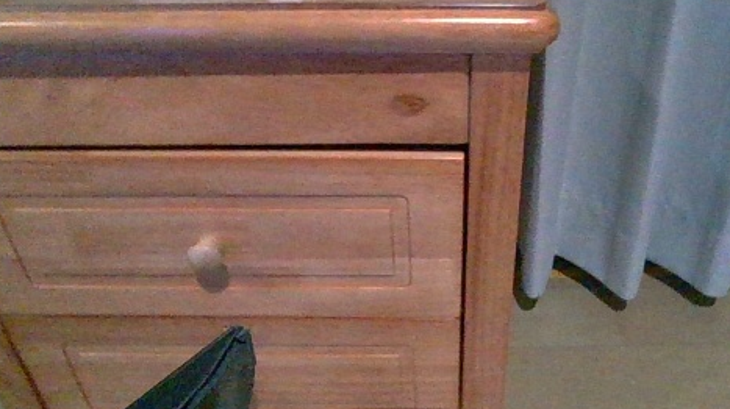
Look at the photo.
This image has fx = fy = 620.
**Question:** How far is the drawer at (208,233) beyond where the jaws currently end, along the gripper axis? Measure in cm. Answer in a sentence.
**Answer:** Looking down the gripper's axis, the fingertips are behind the drawer at (208,233) by 31.1 centimetres.

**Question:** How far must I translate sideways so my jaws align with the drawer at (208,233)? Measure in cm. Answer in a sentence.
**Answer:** I need to move sideways to line up with the drawer at (208,233), and the move is 18.8 centimetres to the left.

